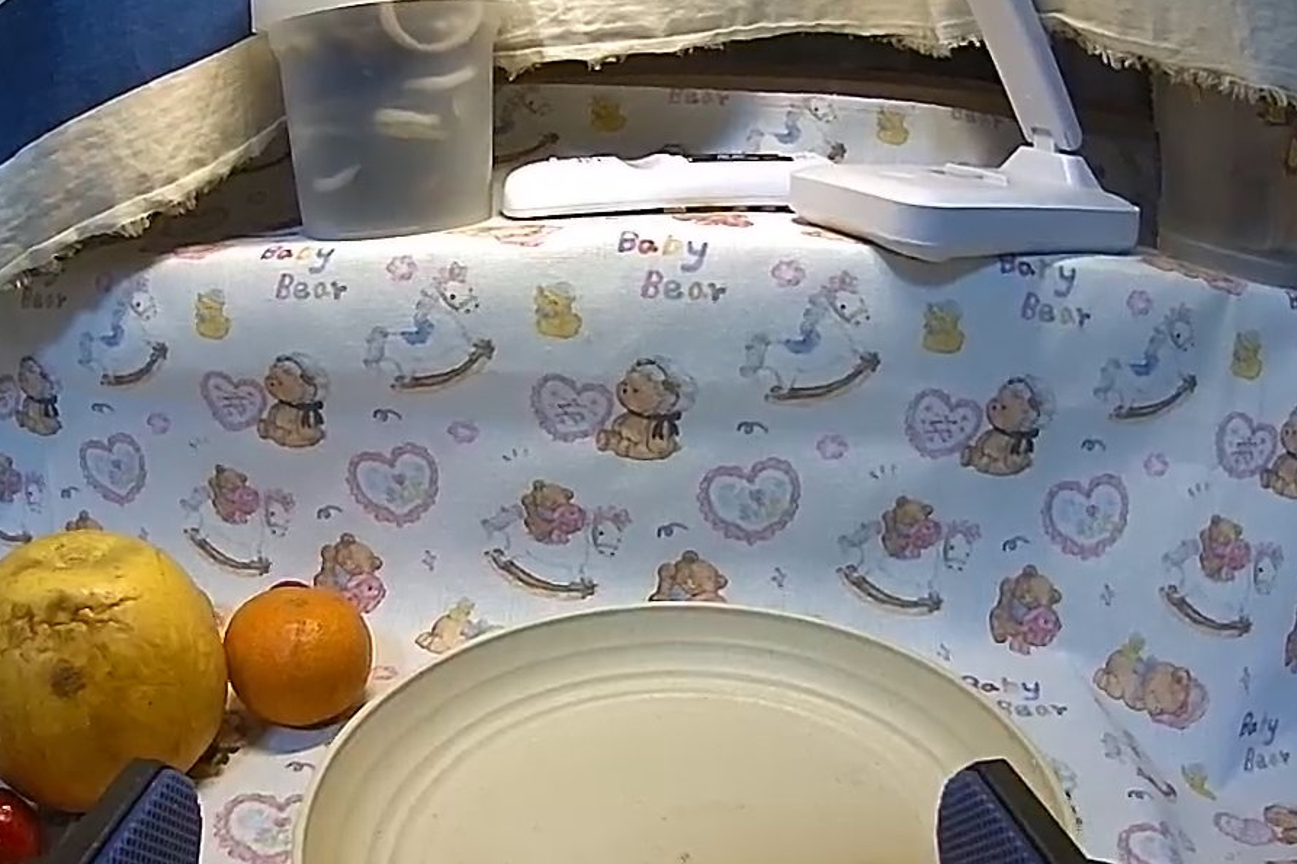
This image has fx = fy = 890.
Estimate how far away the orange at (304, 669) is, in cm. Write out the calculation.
Physical span: about 4.7 cm
Endpoints: (277, 586), (322, 723)
Span in the image = sqrt((322 - 277)^2 + (723 - 586)^2) = 144 px
Depth = focal length * physical span / span in the image = 890 * 4.7 / 144 = 29.0 cm
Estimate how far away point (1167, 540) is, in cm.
28.4
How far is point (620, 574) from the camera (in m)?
0.33
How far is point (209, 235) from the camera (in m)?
0.35
